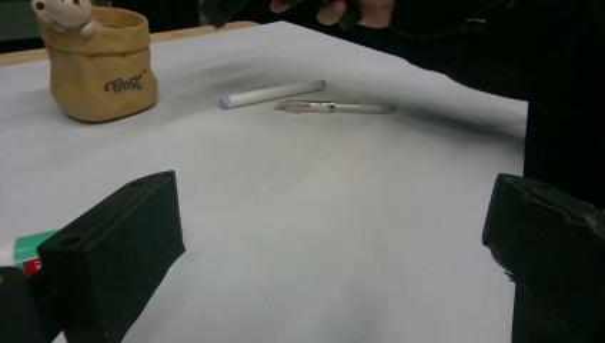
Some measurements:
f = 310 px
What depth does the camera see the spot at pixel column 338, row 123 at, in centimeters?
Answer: About 33.8 cm.
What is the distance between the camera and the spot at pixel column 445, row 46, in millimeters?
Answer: Looks like 314 mm.
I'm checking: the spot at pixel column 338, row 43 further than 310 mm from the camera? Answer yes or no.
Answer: yes
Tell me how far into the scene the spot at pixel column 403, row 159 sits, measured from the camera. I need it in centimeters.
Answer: Depth: 29.9 cm.
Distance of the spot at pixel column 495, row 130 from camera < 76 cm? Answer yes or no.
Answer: yes
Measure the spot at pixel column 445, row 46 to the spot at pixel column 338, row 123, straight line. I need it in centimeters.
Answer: About 13.3 cm, straight-line.
